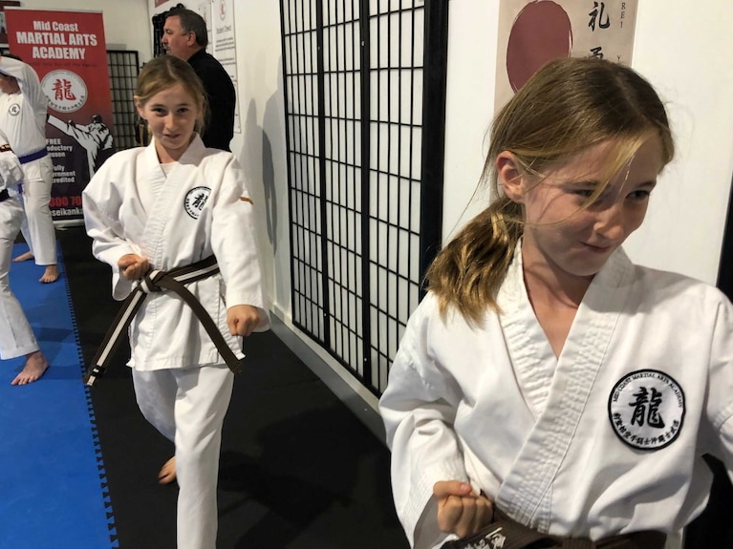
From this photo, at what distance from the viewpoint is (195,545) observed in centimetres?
190

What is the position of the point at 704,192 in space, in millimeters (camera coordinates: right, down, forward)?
(775, -188, 1406)

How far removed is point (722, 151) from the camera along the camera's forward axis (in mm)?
1346

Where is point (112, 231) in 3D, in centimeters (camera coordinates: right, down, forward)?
(-86, -14, 206)

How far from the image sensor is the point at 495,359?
100cm

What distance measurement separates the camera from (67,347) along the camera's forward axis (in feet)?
12.7

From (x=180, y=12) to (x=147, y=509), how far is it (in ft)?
9.23

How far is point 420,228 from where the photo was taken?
2.45 meters

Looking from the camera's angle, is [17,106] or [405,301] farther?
[17,106]

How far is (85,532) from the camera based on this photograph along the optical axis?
7.16 ft

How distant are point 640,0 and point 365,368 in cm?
215

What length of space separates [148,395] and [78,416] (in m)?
1.18

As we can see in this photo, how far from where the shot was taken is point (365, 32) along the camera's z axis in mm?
2748

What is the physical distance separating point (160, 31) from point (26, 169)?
8.85 ft

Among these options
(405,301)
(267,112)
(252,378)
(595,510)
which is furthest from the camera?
(267,112)

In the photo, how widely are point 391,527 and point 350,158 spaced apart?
1.76 meters

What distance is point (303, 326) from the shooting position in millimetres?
4037

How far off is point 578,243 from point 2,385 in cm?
341

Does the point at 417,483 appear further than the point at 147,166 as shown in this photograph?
No

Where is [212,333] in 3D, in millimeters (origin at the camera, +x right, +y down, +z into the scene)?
(-484, 186, 1920)

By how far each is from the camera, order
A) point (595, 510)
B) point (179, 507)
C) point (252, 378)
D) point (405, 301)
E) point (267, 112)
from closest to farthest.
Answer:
point (595, 510), point (179, 507), point (405, 301), point (252, 378), point (267, 112)

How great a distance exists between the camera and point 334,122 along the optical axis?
3237mm

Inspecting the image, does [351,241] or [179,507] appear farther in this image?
[351,241]
